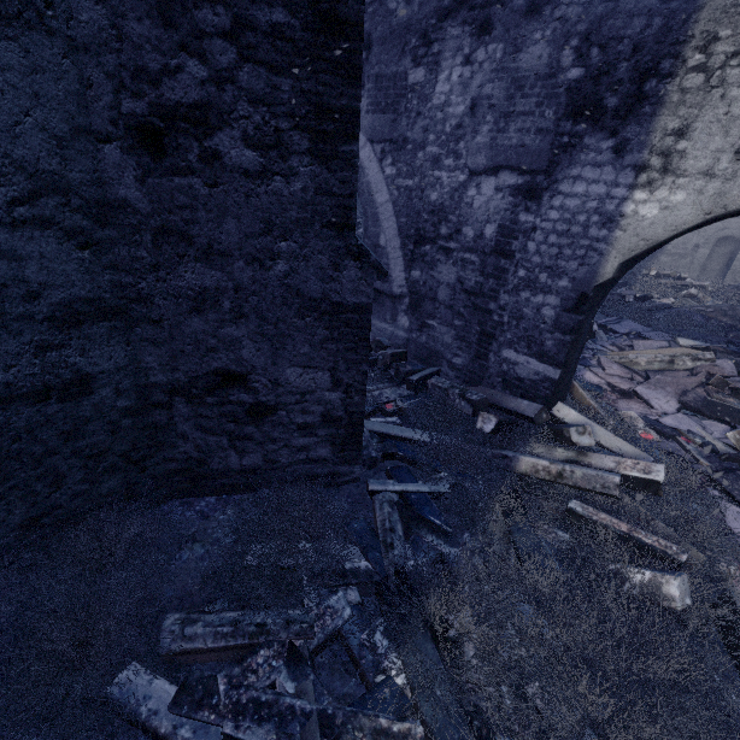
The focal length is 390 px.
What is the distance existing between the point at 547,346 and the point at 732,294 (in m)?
13.2

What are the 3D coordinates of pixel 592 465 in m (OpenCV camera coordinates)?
(2.23, 0.96, 3.82)

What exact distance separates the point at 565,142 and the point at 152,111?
3.53m

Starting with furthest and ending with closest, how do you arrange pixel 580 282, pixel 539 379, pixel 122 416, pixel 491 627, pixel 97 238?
pixel 539 379 > pixel 580 282 > pixel 122 416 > pixel 491 627 > pixel 97 238

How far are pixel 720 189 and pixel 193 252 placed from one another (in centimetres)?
403

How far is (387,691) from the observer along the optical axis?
7.34 feet

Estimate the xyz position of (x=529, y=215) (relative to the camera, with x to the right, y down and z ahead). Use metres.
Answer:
(1.70, -1.65, 4.12)

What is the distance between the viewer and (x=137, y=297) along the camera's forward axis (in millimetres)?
2627

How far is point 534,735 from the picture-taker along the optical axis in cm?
200

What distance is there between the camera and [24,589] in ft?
8.31

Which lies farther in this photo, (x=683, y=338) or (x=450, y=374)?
(x=683, y=338)

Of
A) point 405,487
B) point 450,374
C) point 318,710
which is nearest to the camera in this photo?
point 318,710

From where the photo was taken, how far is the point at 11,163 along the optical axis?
1.99 meters

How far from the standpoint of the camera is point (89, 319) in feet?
8.22

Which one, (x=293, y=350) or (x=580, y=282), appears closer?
(x=293, y=350)

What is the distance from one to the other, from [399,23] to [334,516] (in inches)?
215

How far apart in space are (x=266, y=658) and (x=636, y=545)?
9.49ft

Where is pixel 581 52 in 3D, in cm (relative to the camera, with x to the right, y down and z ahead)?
(189, -283, 346)

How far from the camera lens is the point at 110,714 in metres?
2.04

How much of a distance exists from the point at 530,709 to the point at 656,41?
15.8 feet

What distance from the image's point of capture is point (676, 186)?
3.24 m

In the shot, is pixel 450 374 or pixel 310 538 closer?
pixel 310 538

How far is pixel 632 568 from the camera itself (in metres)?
2.90
